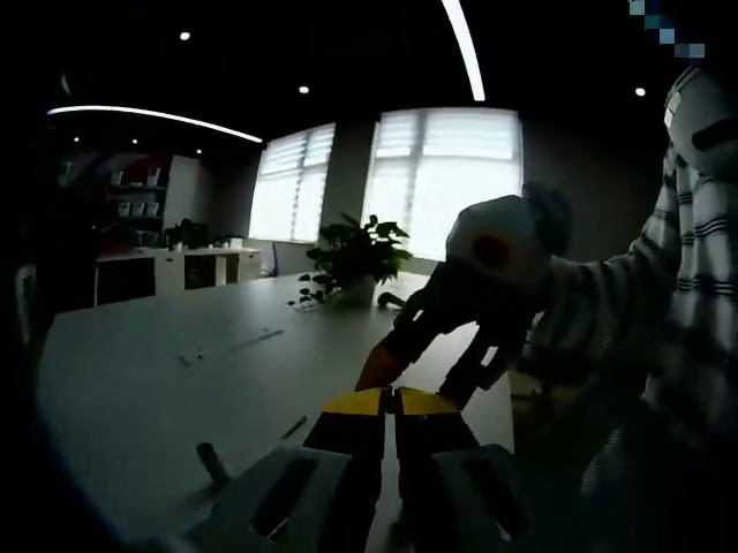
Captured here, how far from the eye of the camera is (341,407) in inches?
3.62

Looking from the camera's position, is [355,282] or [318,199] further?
[318,199]

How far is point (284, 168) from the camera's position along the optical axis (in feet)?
11.349

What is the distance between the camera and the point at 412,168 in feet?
8.387

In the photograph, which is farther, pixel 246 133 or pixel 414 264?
pixel 246 133

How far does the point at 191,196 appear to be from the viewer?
3743 millimetres

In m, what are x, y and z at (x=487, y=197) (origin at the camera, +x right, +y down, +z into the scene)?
(1.041, -0.862, 2.253)

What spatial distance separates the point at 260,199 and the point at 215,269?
150.4 centimetres

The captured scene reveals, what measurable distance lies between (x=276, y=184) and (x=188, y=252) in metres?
1.904

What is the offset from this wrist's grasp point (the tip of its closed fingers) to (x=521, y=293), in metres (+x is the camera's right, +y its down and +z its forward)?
(0.089, -0.051, 0.032)

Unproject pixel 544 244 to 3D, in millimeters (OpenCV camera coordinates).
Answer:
(98, -23, 127)

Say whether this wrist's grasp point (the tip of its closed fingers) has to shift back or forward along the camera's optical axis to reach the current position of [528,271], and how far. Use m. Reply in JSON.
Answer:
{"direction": "forward", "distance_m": 0.018}

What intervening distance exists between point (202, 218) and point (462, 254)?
581.3 cm

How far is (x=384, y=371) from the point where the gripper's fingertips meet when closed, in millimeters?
46

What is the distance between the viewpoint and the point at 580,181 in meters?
1.757

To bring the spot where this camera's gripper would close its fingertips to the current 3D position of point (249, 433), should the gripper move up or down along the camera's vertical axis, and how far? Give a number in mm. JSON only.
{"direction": "down", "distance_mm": 145}

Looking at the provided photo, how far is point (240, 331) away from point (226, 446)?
0.399m

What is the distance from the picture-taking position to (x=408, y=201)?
2614 mm

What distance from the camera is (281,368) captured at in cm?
42.9

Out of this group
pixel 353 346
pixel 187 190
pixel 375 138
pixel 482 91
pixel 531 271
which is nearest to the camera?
pixel 531 271

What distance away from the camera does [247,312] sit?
688mm

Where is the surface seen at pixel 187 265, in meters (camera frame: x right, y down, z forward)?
(-3.065, -0.248, 2.858)

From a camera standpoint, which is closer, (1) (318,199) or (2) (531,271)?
(2) (531,271)

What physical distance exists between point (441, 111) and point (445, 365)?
2.888 m

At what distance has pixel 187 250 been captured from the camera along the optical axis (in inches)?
90.63

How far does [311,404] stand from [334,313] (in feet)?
1.606

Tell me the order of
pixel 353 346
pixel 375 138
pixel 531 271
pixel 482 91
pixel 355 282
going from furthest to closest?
pixel 375 138 → pixel 482 91 → pixel 355 282 → pixel 353 346 → pixel 531 271
